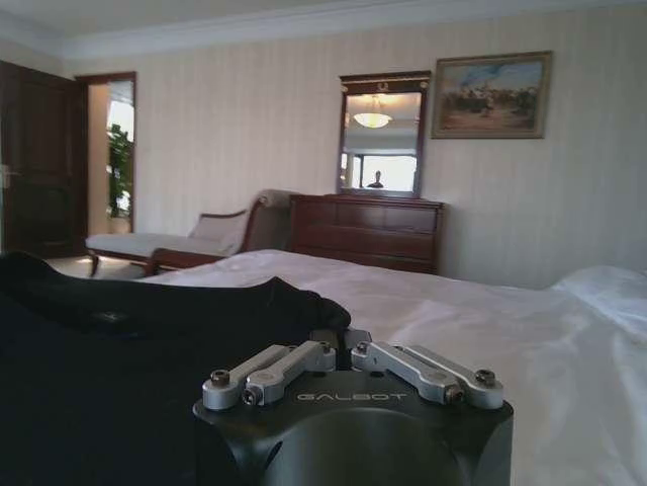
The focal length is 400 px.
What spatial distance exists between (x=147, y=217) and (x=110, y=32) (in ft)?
6.415

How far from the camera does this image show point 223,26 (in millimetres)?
3647

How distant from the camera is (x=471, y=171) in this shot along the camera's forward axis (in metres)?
2.984

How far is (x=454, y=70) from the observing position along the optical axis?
9.689ft

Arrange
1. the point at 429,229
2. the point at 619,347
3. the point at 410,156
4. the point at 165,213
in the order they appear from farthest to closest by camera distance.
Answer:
the point at 165,213 > the point at 410,156 > the point at 429,229 > the point at 619,347

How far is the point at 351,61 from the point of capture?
3.245 m

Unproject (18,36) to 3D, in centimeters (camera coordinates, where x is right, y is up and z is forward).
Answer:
(-301.2, 209.2, 393.4)

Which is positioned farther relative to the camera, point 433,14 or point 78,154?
point 78,154

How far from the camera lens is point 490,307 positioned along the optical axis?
851mm

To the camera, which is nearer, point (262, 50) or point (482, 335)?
point (482, 335)

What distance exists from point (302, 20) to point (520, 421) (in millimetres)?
3660

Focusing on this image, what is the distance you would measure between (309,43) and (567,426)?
11.648 ft

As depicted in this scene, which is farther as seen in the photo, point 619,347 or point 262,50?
point 262,50

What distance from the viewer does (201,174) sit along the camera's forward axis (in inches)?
152.24

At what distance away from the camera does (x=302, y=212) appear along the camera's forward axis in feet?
9.868

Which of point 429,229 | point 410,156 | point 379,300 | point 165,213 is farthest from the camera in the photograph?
point 165,213

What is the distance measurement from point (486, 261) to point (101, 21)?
4.182 m

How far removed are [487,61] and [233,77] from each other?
86.21 inches

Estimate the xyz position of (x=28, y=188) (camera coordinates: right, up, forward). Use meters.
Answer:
(-2.994, 0.587, 4.035)

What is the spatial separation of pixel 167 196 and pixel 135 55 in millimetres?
1502

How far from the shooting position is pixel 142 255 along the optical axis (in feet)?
10.612

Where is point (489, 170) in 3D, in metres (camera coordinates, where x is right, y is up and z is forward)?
(1.268, 0.560, 2.935)

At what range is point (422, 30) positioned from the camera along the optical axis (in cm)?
302.6
